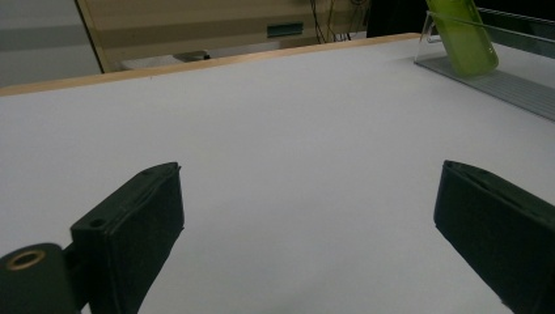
Depth to point (9,153), please. No need to be exact.

The camera depth at point (9,153) is 24 cm.

Depth to the case at pixel (461,35), please. No need to be exact.

The camera depth at the case at pixel (461,35) is 36 cm.

Depth to point (350,212), please. No need to be exact.

The camera depth at point (350,212) is 19 cm.

